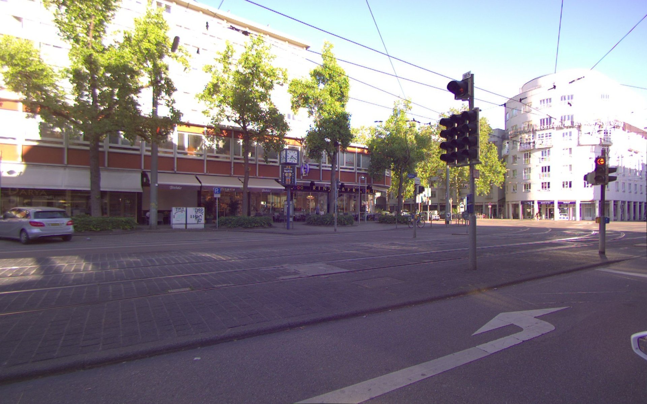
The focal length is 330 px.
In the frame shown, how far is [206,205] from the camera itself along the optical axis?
2836 cm

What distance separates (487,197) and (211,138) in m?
66.5

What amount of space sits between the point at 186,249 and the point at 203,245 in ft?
3.65

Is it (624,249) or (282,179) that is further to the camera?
(282,179)

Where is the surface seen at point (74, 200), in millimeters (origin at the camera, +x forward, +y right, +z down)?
(24759, -18728, -273)

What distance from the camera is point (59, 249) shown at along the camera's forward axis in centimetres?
1144

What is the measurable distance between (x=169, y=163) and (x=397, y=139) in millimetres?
20812

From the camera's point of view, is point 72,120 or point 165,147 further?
point 165,147

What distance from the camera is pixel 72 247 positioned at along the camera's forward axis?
11833 millimetres

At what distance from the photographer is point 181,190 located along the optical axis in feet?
91.8

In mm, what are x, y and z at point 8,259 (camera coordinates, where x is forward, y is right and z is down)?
(8399, -8045, 1330)

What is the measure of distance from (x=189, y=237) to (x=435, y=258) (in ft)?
42.2

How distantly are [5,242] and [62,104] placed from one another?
9.19 m

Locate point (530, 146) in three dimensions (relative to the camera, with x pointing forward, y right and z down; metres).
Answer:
(60.89, 37.58, -10.18)

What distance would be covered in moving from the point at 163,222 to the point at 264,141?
32.3 feet

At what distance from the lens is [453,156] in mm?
7541

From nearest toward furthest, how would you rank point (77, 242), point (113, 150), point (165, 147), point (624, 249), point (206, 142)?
point (624, 249), point (77, 242), point (113, 150), point (165, 147), point (206, 142)

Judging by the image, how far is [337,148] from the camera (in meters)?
34.7

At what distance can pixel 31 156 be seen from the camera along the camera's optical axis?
2127cm

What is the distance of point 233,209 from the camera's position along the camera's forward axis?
29.6 metres

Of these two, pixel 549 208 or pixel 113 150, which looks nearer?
pixel 113 150

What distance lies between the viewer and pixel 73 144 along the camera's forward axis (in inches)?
887

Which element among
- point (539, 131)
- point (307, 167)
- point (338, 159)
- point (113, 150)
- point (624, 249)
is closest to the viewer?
point (624, 249)
